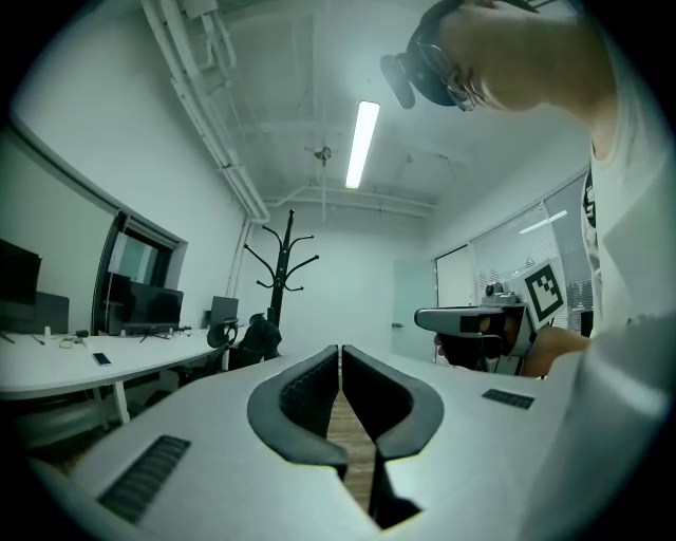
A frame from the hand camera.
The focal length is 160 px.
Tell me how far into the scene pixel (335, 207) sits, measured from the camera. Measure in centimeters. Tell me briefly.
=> It's 340cm away.
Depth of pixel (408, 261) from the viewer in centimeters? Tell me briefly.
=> Roughly 322cm from the viewpoint.
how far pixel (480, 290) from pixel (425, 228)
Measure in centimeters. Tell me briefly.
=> approx 200cm
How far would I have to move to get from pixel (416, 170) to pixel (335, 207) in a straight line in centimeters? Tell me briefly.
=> Close to 182cm.
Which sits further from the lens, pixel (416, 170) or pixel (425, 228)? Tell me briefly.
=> The farther one is pixel (425, 228).
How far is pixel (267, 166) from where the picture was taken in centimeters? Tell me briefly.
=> Pixel (267, 166) sits about 261cm away.
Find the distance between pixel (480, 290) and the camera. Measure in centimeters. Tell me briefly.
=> 197cm, roughly.
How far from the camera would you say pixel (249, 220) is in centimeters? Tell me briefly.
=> It's roughly 287cm from the lens.
